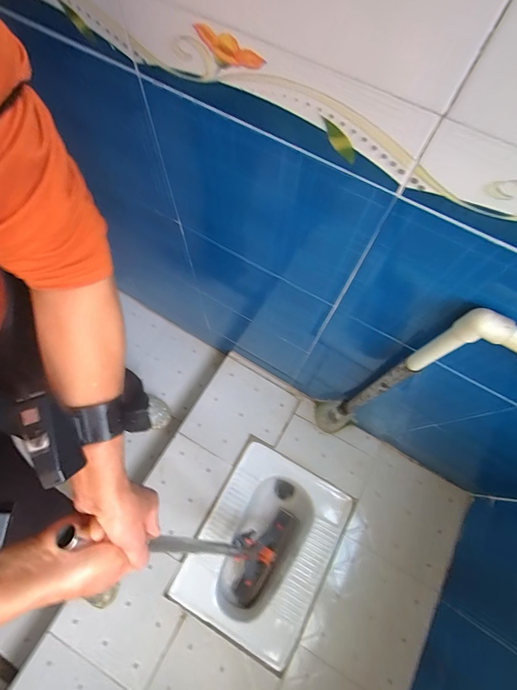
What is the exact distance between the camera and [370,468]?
1100 mm

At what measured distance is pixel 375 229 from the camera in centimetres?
39.1

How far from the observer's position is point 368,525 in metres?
1.03

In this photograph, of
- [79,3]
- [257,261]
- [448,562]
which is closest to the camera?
[79,3]

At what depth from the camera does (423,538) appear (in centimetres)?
102.3

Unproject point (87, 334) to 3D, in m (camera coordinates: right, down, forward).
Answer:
(-0.151, -0.009, 0.285)

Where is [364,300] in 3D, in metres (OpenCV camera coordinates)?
(0.169, -0.071, 0.514)

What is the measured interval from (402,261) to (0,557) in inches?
19.86

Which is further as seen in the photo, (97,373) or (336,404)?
(336,404)

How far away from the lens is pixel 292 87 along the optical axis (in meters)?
0.30

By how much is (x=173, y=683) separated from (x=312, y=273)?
1.12 meters

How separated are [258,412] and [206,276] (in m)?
0.56

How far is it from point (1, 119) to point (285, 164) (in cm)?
28.3

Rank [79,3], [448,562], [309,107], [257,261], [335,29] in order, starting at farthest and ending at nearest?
[448,562]
[257,261]
[79,3]
[309,107]
[335,29]

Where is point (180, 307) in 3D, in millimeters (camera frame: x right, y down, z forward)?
(-258, -123, 1068)

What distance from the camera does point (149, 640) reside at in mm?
891

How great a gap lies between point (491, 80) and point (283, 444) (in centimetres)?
101.2

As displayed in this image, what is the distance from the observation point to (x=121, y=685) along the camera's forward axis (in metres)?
0.86

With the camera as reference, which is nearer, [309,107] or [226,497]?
[309,107]

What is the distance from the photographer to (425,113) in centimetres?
26.6

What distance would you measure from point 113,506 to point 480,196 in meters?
0.45

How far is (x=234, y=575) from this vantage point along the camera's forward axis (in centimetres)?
104.4

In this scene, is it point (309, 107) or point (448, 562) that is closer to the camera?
point (309, 107)
